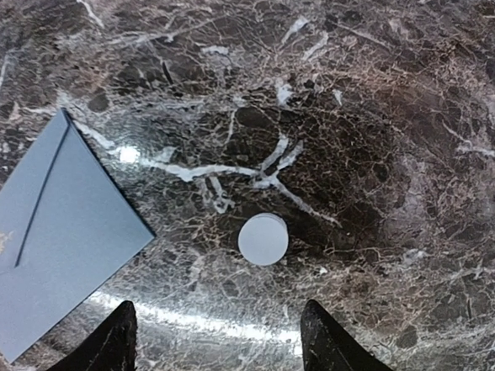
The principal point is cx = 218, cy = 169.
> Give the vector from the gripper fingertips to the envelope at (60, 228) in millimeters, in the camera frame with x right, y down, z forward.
[-106, -13, 77]
